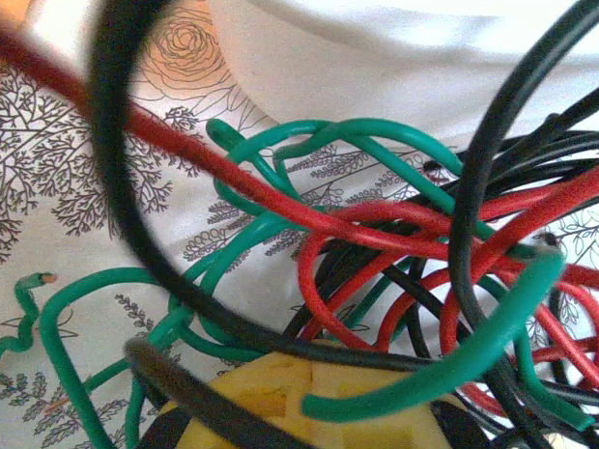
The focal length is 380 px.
Is it more than 18 centimeters from the camera to the point at (328, 210)? Return a boolean.
false
Depth of the point at (378, 339) from the viewer (cm)?
around 10.0 centimeters
Any idea how far the point at (241, 76) is from the point at (378, 339) (cm)?
around 8.0 centimeters
How far do you reckon the point at (378, 322) is from the point at (484, 260) (cm)?
around 4.6 centimeters
What is the depth value of the point at (378, 322) (cm)?
around 10.6 centimeters
i need the depth for the point at (241, 76)
I need it in cm.
around 10.2 centimeters
Check the photo: how much farther is the point at (29, 219) than the point at (484, 260) (cm)?
around 3.8 centimeters
